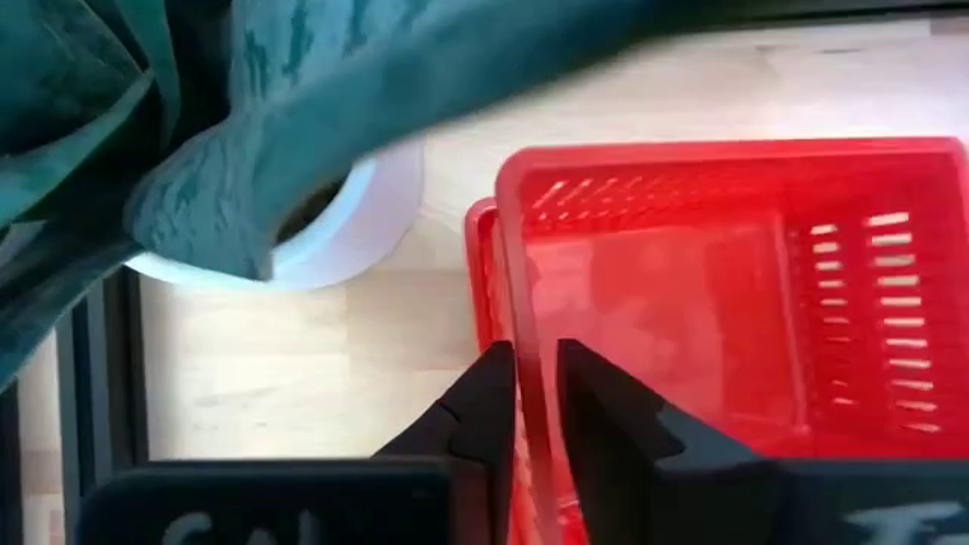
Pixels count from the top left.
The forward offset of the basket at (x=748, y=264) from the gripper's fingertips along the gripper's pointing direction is 8.5 cm.
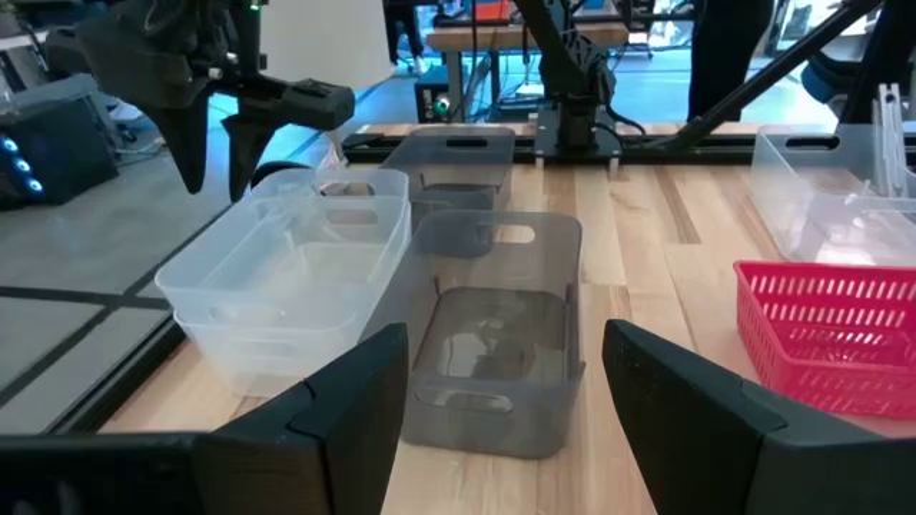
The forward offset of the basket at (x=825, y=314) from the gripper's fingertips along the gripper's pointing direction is 24.2 cm.
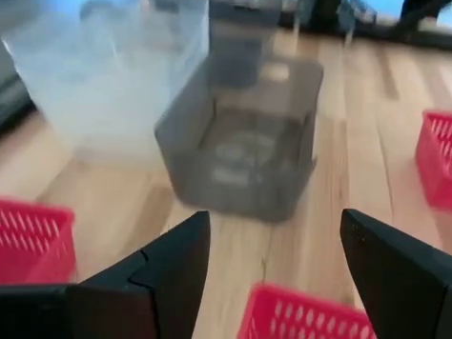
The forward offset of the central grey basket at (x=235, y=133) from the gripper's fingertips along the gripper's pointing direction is 29.6 cm.
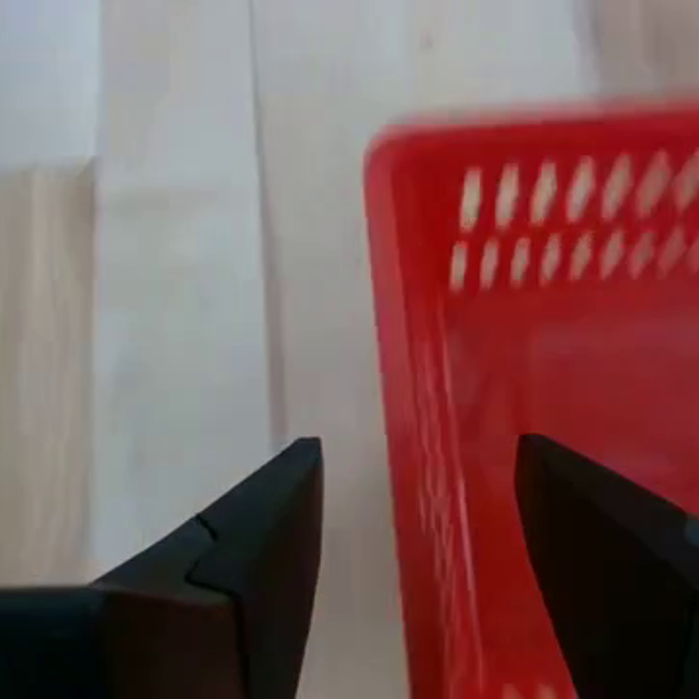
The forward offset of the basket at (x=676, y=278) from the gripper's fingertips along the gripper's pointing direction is 5.2 cm.
